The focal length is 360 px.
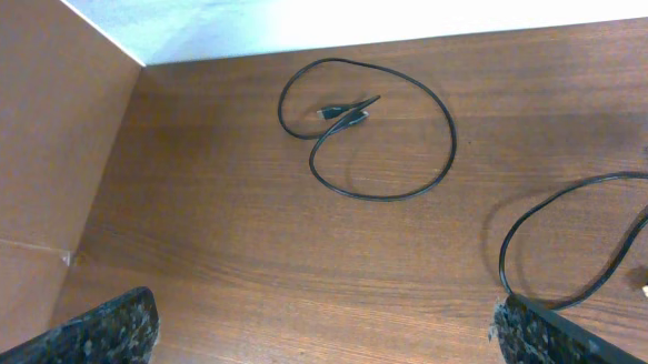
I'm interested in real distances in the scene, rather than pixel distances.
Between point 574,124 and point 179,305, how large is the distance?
0.620 metres

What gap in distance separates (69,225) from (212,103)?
1.117 ft

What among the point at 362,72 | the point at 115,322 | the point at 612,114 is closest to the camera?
the point at 115,322

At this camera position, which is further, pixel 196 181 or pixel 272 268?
pixel 196 181

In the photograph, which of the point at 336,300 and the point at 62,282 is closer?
the point at 336,300

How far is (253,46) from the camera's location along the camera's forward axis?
68.0cm

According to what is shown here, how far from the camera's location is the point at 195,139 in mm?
673

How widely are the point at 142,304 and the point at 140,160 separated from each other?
2.260 feet

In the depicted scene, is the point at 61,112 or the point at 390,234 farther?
the point at 61,112

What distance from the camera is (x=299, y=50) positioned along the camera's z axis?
0.663 m

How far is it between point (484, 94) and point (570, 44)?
138 millimetres

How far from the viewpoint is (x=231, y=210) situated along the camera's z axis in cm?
59.1

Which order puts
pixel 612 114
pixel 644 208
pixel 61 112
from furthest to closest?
pixel 61 112 → pixel 612 114 → pixel 644 208

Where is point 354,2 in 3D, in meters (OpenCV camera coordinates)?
(0.046, -0.272, 0.544)

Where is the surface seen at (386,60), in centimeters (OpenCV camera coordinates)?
(10.3, -20.1, 59.2)

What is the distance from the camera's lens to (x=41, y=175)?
0.621m

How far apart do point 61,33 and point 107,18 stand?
8.0 cm

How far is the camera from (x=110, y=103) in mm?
734

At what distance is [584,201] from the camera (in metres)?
0.424

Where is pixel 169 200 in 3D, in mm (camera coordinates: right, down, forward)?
(-271, 32, 643)

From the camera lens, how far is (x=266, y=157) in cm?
60.4

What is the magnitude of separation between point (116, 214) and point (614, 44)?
0.841 m

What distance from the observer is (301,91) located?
2.062 feet
